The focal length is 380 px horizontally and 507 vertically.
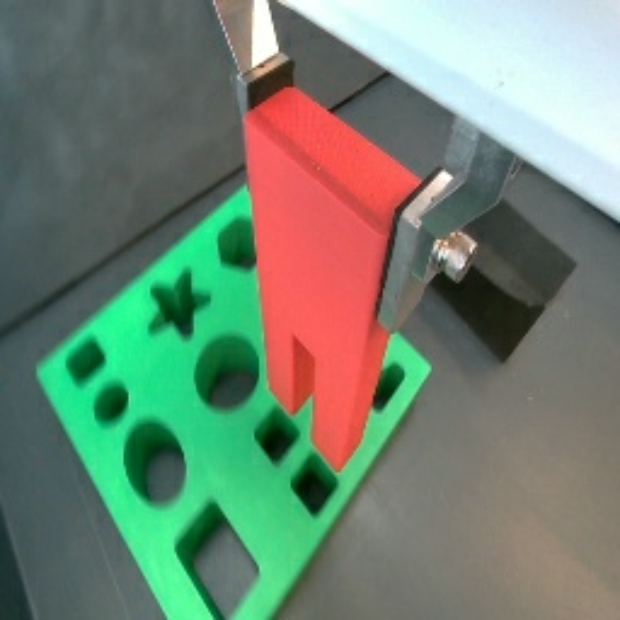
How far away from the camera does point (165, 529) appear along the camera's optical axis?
0.258 m

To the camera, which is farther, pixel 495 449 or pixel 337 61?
pixel 337 61

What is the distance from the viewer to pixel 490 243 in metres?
0.423

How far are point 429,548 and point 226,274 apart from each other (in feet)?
0.800

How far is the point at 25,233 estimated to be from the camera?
37.1 cm

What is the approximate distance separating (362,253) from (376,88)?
49.8 centimetres

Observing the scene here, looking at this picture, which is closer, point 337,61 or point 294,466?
point 294,466

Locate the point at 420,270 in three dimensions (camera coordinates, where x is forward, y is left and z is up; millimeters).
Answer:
(110, -34, 9)

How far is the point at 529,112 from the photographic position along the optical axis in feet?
0.212

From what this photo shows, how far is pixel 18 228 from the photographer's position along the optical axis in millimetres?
368

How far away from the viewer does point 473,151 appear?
0.298 ft

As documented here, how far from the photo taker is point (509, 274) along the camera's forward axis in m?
0.408

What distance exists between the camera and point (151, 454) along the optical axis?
325 mm

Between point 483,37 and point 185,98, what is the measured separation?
423 mm

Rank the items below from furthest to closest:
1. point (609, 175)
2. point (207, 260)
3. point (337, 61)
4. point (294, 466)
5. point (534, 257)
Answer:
point (337, 61) → point (534, 257) → point (207, 260) → point (294, 466) → point (609, 175)

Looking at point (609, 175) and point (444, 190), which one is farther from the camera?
point (444, 190)

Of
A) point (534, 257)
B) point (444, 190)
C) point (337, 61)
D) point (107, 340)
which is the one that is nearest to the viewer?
point (444, 190)

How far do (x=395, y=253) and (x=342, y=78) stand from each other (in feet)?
1.536

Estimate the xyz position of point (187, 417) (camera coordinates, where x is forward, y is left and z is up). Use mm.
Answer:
(291, 88, -61)

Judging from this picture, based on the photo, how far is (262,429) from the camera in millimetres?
303

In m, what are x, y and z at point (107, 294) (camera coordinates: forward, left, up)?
(0.397, 0.205, 0.015)

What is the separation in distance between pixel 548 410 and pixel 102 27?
1.709 feet

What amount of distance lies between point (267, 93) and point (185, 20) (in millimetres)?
351
